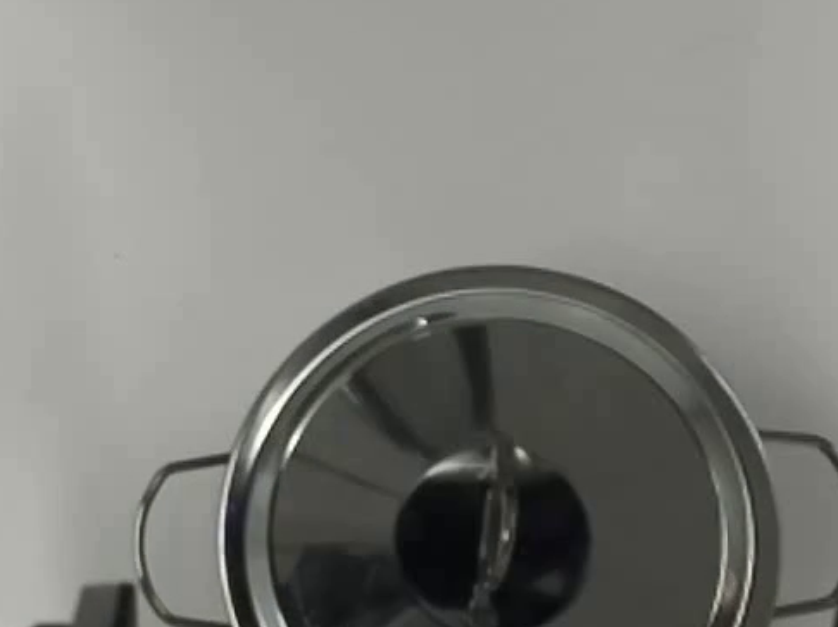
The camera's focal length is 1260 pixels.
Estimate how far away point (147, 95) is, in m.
0.304
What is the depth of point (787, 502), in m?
0.290
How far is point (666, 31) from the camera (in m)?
0.293
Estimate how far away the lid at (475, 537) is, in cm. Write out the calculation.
Physical size ≈ 9.9 cm
Endpoints: (221, 537), (775, 537)
Size in pixels = 775 - 221 = 554 px
Depth = focal length × physical size / size in pixels = 1260 × 9.9 / 554 = 22.5 cm
